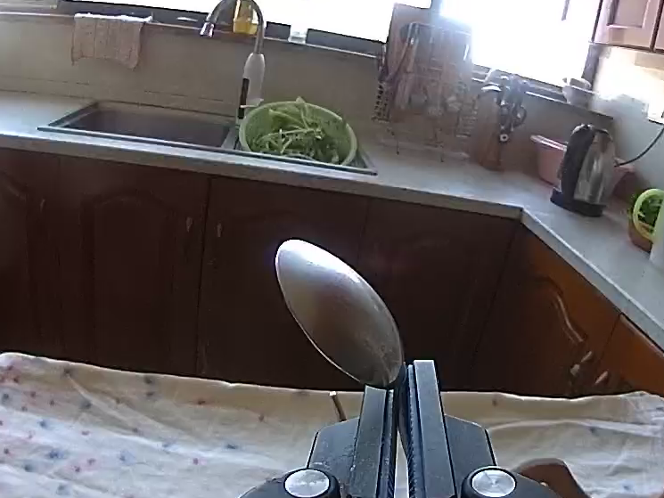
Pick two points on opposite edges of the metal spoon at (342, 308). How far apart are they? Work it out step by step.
Actual size ≈ 1.9 cm
Edge pixels: (308, 339), (369, 284)
Apparent size = √((369 − 308)² + (339 − 284)²) = 82 px
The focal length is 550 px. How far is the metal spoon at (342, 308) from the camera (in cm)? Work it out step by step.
Distance from the camera = focal length × actual size ÷ apparent size = 550 × 1.9 ÷ 82 = 12.7 cm
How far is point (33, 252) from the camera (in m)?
1.087
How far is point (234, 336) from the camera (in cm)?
127.2
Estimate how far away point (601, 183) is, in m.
1.368
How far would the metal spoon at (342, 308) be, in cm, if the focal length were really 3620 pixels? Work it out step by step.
Distance from the camera = focal length × actual size ÷ apparent size = 3620 × 1.9 ÷ 82 = 83.9 cm
